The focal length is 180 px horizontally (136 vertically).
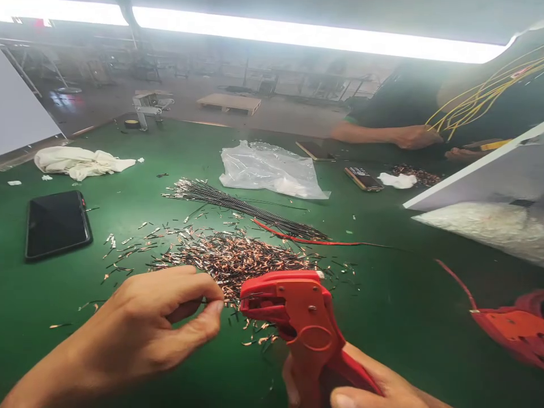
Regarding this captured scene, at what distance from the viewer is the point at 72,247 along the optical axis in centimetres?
21.0

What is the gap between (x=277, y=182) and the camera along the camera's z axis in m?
0.46

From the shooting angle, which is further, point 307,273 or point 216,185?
point 216,185

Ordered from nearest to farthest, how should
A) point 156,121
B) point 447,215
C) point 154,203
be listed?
point 154,203, point 447,215, point 156,121

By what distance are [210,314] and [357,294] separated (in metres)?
0.25

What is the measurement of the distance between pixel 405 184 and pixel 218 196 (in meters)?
0.51

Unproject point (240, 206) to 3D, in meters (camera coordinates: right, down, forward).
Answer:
(-0.068, 0.006, 0.374)

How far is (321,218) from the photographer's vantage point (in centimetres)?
41.4

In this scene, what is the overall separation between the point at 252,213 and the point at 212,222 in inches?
3.43

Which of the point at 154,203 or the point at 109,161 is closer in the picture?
the point at 154,203

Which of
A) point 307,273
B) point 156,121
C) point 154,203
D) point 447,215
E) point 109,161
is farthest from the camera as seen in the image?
point 156,121

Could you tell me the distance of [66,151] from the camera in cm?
28.6

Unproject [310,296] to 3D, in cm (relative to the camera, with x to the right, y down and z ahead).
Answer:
(2.8, 9.6, 15.3)

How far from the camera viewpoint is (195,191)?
37.2cm

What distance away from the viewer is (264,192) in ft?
1.43

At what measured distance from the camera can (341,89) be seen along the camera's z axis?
5.76m

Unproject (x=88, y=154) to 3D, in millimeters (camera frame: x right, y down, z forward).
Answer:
(-413, -153, 320)

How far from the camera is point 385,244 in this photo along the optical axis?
40.0 cm

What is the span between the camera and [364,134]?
72.6 centimetres

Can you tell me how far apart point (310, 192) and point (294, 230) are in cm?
13.8

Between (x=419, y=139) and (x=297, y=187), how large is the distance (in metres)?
0.46

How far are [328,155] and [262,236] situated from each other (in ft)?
1.65

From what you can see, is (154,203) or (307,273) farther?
(154,203)
